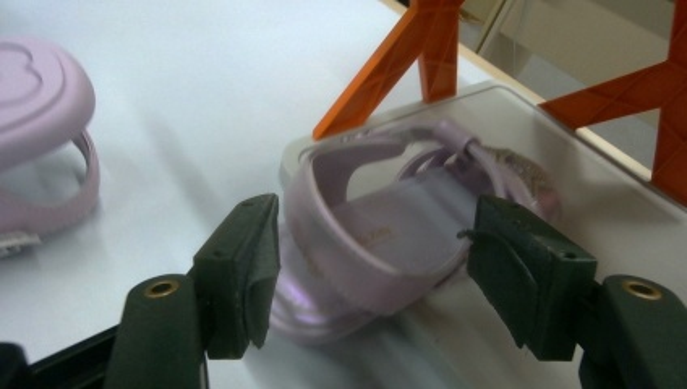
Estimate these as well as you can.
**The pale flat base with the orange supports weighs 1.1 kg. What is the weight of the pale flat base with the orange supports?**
1.1 kg

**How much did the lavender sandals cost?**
The photo doesn't show a price, so I can't tell what they cost.

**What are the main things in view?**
Two lavender sandals, a pale flat base with orange supports, a white surface, dark gripper jaws

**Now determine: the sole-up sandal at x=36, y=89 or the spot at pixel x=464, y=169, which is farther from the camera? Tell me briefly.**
The spot at pixel x=464, y=169 is deeper.

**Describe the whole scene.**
A lavender sandal sits between two dark gripper jaws, leaning on the edge of a pale flat base with orange supports. Another lavender sandal is partly visible at the left on a white surface.

